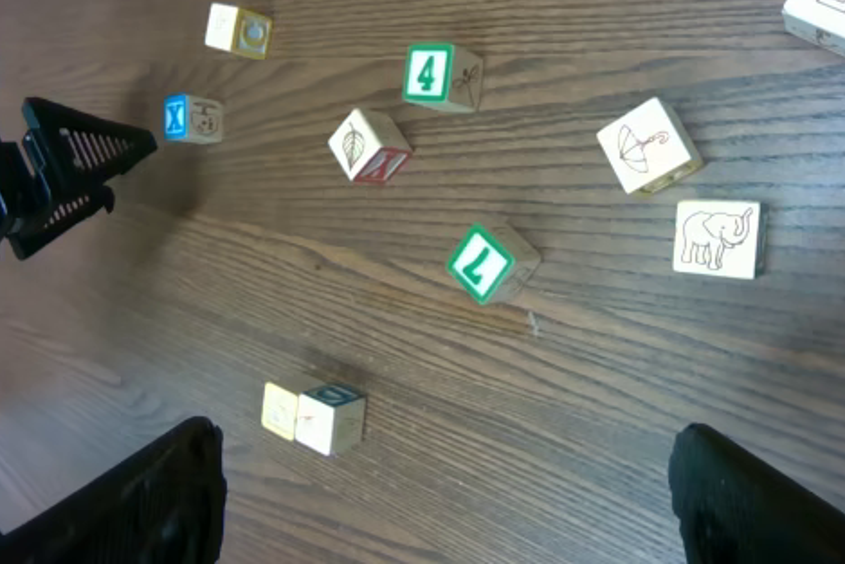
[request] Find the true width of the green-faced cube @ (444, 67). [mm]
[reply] I'd estimate 40 mm.
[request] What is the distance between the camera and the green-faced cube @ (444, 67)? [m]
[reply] Around 0.295 m.
